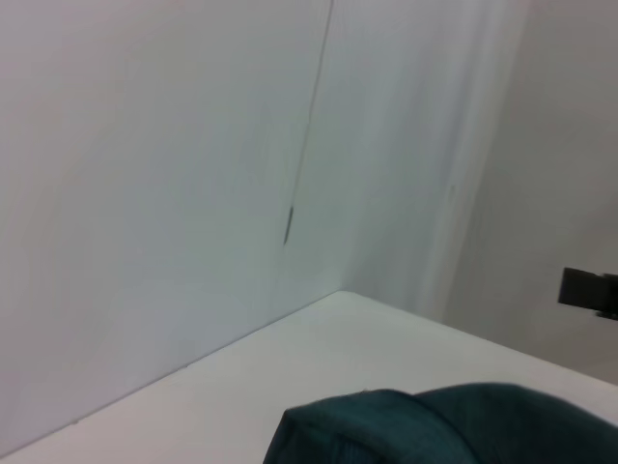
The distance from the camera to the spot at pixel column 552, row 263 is 1587 mm.
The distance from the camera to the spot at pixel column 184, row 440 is 459 mm.
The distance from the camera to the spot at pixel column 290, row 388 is 573 mm.
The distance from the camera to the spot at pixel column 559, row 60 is 1513 mm.
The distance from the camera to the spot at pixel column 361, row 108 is 735 mm.
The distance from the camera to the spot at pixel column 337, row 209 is 770 mm.
